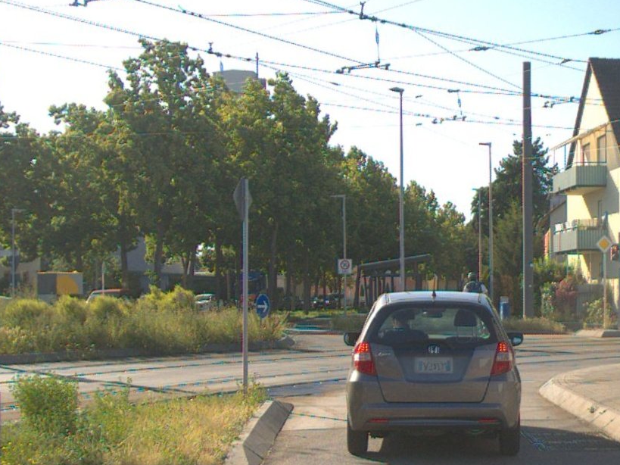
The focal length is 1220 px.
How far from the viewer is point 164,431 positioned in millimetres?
11633

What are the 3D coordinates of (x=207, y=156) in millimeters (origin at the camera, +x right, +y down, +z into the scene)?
(-5064, -3589, 62341)

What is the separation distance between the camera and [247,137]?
6651cm

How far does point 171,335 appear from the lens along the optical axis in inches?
1132

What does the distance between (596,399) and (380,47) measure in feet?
33.2

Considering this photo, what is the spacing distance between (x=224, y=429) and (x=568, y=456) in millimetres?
3492

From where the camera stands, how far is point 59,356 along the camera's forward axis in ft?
86.5

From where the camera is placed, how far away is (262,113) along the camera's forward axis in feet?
222

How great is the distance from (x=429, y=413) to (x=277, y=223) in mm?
58712

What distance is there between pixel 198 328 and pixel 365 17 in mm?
9371

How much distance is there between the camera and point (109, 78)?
63014 mm

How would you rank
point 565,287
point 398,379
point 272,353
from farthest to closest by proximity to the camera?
point 565,287 > point 272,353 > point 398,379

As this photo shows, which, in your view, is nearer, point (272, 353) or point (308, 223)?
point (272, 353)

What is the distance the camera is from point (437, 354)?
1077 centimetres

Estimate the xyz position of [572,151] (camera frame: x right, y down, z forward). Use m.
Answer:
(13.09, -3.89, 60.29)

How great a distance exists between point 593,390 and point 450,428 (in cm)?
669

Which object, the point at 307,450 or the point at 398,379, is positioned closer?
the point at 398,379

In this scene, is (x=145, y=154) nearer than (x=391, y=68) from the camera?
No

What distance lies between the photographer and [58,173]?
6537cm

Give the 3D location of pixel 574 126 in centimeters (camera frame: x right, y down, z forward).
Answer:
(1294, -497, 5932)

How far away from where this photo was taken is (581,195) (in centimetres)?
5830

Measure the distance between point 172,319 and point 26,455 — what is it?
20106mm

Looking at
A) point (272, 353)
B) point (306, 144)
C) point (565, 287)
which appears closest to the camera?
point (272, 353)
